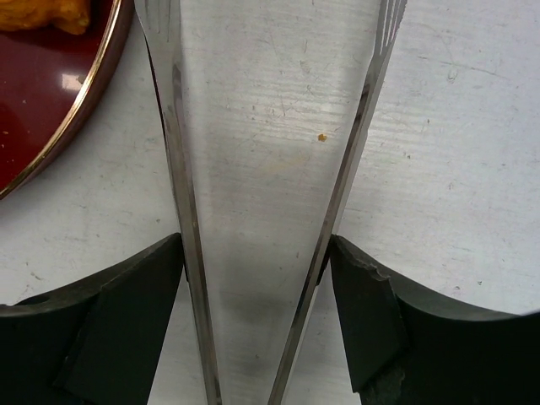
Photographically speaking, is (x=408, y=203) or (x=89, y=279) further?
(x=408, y=203)

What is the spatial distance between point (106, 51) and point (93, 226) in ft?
0.277

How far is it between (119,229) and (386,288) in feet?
0.439

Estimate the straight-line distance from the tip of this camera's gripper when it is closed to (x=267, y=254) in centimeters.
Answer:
1.7

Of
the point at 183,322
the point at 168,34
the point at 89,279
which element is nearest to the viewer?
the point at 89,279

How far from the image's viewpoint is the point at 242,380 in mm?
175

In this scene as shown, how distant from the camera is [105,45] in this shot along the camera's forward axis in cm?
12.7

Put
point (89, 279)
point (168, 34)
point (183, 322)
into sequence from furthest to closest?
point (183, 322), point (168, 34), point (89, 279)

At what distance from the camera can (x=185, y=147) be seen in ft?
0.519

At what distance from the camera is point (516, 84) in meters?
0.145

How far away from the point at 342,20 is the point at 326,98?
34 millimetres

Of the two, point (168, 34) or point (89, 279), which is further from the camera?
point (168, 34)

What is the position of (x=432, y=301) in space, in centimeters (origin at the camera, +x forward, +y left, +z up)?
(7.8, -3.9, -2.2)

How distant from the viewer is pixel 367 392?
0.317 feet

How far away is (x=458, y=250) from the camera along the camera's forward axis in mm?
157

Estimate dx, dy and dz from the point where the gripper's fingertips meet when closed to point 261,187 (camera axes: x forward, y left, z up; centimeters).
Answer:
(1.0, -0.2, 2.6)

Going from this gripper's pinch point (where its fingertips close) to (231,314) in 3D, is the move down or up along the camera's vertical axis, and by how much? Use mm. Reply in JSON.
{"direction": "down", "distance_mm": 38}

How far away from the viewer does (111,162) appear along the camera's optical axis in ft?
0.530

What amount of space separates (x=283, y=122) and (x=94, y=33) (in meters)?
0.094

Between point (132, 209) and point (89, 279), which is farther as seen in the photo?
point (132, 209)

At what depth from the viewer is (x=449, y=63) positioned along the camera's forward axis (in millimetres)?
145

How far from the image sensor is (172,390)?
0.587 feet

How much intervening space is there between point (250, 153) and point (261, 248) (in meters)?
0.047

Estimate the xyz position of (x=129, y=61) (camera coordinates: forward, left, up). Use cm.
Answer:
(15.3, 6.6, 6.9)

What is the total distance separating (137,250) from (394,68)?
5.93 inches

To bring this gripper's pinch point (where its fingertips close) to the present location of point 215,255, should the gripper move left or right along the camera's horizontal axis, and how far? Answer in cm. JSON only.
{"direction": "left", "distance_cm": 2.1}

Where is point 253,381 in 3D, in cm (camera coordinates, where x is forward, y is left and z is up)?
(17.5, 0.9, -9.3)
